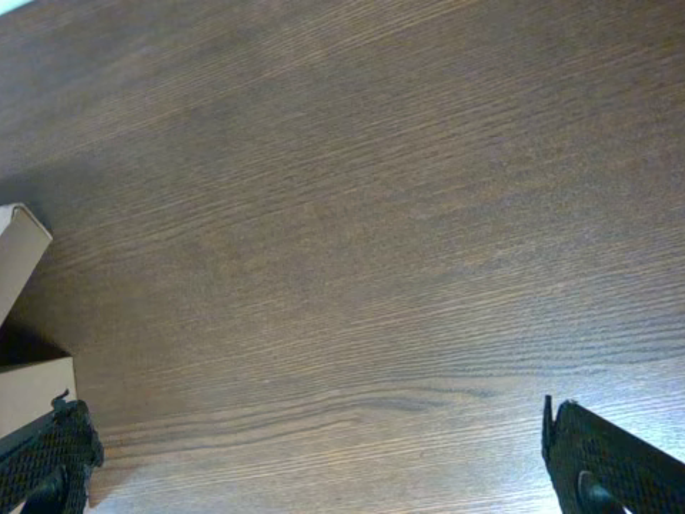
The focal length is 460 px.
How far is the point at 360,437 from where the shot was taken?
1.141ft

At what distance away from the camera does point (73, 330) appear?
0.392 meters

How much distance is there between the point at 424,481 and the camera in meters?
0.339

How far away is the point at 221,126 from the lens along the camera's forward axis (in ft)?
1.216

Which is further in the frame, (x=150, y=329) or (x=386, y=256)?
(x=150, y=329)

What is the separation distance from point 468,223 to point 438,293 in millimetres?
55

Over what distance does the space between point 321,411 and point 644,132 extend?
11.85 inches

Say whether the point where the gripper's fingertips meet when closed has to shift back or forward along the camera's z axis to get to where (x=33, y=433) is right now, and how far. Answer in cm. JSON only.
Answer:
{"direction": "back", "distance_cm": 2.1}

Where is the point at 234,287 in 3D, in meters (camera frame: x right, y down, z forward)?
(-0.086, 0.024, 0.367)

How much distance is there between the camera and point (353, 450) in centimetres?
34.8

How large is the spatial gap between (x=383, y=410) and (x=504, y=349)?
9.8cm

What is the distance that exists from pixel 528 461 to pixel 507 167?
8.16 inches

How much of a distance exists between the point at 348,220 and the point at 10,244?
0.268 m

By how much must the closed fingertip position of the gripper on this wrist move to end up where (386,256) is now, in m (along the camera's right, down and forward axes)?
(0.036, -0.035, 0.252)

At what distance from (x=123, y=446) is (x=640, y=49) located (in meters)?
0.494

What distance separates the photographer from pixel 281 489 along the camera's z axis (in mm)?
357

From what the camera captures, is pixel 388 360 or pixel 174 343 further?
pixel 174 343

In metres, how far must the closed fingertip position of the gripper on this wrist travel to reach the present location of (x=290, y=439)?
0.285

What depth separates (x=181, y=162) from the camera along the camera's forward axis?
37.6 cm

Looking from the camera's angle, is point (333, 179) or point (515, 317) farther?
point (333, 179)

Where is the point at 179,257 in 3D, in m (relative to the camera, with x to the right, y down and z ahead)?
(-0.134, 0.001, 0.375)

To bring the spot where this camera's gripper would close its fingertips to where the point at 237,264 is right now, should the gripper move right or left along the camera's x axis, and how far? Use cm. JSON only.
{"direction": "left", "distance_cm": 8.0}

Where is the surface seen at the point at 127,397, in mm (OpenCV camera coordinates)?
(-181, 118, 381)

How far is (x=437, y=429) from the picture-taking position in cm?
33.8

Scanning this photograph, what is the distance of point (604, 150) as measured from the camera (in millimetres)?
323
